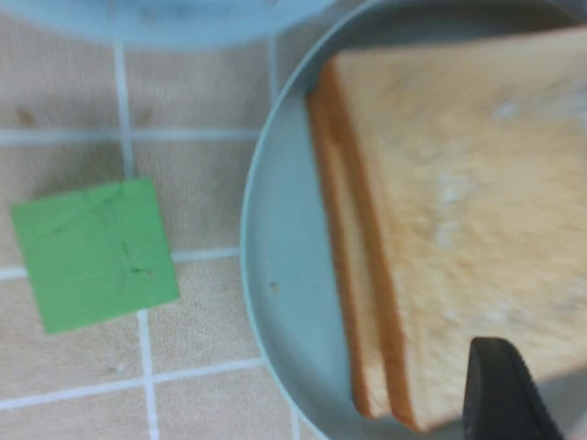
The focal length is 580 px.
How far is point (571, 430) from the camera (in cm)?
24.0
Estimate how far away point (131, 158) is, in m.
0.180
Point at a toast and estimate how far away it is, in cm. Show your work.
Pixel: (486, 128)
Endpoints: (469, 42), (546, 379)
Size in pixels = sqrt((546 - 469)**2 + (379 - 42)**2) = 346 px
True size ~ 11.1 cm
Depth = focal length * true size / size in pixels = 580 * 11.1 / 346 = 18.6 cm
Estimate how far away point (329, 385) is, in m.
0.210
